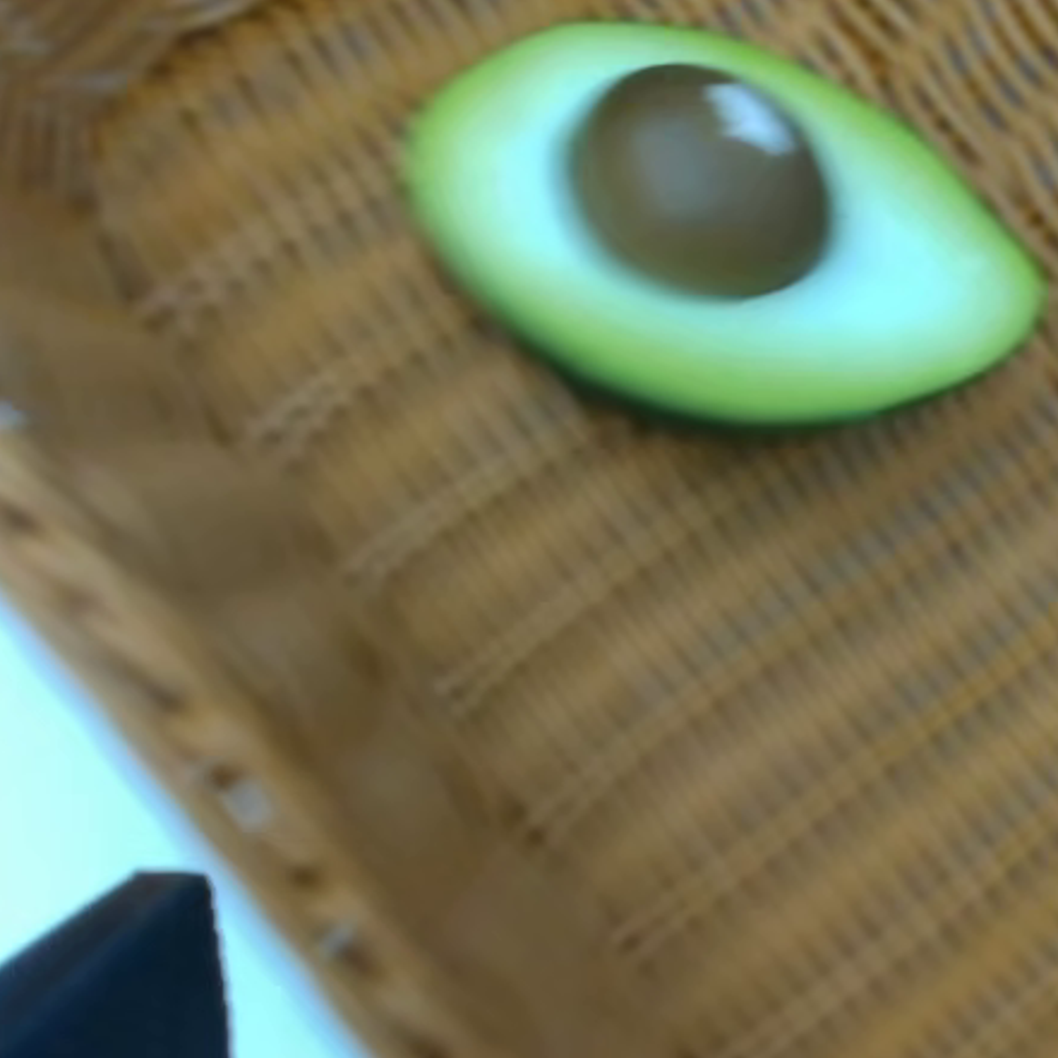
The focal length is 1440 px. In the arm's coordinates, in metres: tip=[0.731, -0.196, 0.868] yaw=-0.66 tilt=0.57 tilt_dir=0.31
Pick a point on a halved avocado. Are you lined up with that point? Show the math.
Halved avocado: at (720, 217)
Where the gripper would land: (531, 823)
Offset right in the picture ≈ 0.017 m
Offset up in the picture ≈ 0.083 m
Picture right, in the arm's axes = (cos(yaw), sin(yaw)) = (cos(-0.66), sin(-0.66)) = (0.790, -0.613)
Picture up, in the arm's axes = (-sin(yaw), cos(yaw)) = (0.613, 0.790)
Move = offset right × picture right + offset up × picture up = 0.017 × (0.790, -0.613) + 0.083 × (0.613, 0.790) = (0.064, 0.055) m
Target = tip + move = (0.731, -0.196) + (0.064, 0.055) = (0.795, -0.141) m
Distance to move = √(0.064² + 0.055²) = 0.084 m
Lined up (within 0.02 m)? 0.084 ≥ 0.02, so no
